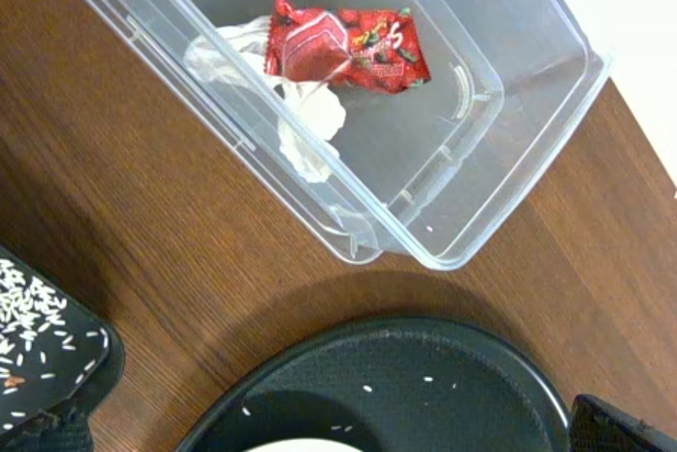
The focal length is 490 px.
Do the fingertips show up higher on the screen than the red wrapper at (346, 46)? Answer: no
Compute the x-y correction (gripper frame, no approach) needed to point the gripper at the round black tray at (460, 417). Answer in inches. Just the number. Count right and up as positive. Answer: 3.8, -8.2
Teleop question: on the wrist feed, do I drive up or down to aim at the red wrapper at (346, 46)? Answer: up
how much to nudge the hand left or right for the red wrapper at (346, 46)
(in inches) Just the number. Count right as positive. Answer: 0.3
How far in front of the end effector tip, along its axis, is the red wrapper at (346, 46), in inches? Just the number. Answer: 10.3
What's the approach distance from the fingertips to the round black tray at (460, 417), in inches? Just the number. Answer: 8.3
